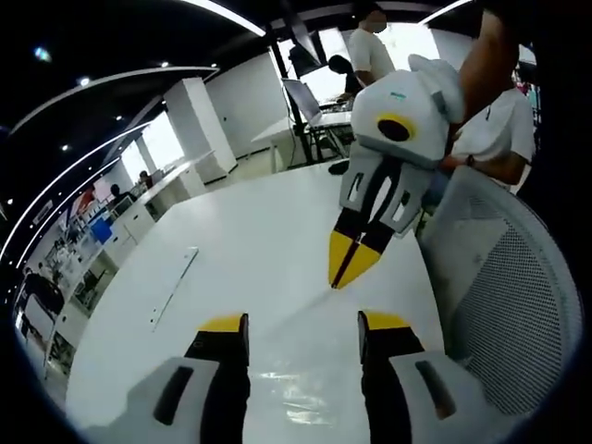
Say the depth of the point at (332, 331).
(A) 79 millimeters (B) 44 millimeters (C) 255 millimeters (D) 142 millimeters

(C)

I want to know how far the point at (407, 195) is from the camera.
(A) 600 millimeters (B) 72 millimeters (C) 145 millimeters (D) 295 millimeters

(C)

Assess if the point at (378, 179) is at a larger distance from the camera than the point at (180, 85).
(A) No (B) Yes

(A)

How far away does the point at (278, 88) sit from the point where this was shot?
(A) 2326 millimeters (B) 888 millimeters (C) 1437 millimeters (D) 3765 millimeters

(D)

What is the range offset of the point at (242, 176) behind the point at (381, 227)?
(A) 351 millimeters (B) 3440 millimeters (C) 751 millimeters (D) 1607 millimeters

(B)

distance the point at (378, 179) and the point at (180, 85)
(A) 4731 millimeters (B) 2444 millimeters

(A)

